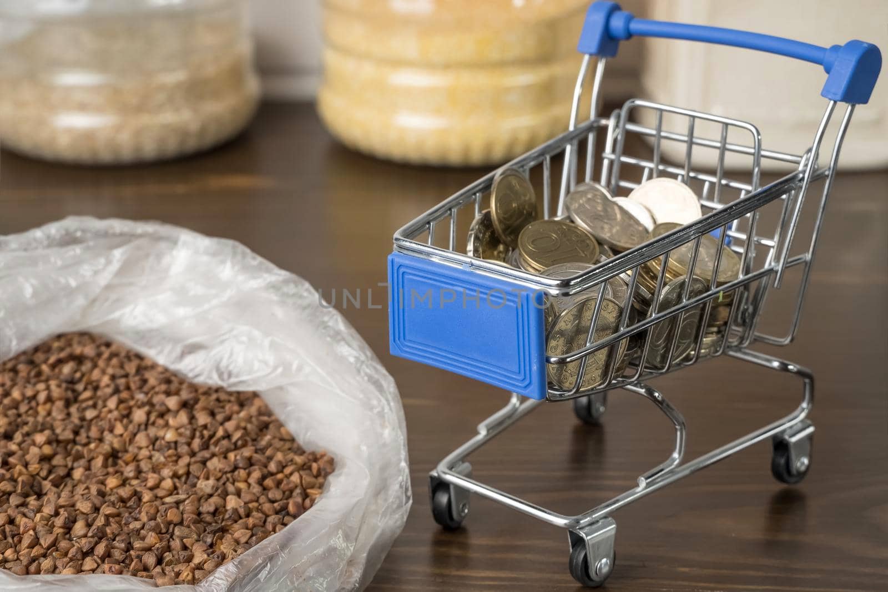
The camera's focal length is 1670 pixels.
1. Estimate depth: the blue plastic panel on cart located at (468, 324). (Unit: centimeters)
37.1cm
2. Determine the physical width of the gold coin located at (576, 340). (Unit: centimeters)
2.2cm
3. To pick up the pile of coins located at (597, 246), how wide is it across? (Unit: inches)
2.5in
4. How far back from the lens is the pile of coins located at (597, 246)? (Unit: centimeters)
40.1cm
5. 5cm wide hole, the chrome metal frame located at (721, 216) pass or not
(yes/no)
No
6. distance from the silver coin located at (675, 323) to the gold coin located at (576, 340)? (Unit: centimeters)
2.9cm
